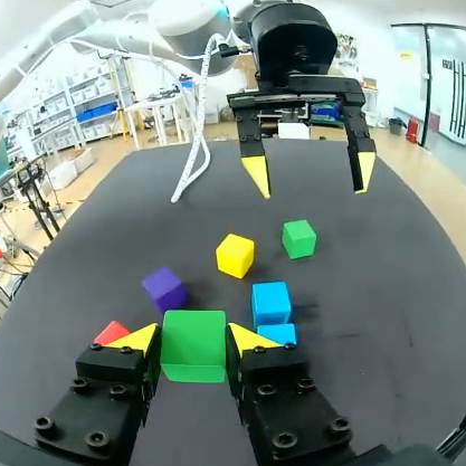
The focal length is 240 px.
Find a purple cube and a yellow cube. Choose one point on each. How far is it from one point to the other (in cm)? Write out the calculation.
Purple cube: pixel (163, 285), depth ≈ 21.5 cm
Yellow cube: pixel (235, 251), depth ≈ 23.6 cm
Difference across the image ≈ 7.5 cm
Depth difference = 23.6 - 21.5 = 2.1 cm
Total distance = √(difference across the image² + depth difference²) = √(7.5² + 2.1²) = 7.8 cm
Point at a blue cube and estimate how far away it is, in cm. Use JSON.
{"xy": [269, 300], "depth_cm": 18.8}
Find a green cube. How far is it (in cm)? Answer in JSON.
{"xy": [297, 237], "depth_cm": 24.0}
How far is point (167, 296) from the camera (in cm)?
21.0
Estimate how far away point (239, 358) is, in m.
0.074
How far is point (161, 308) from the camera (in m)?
0.216
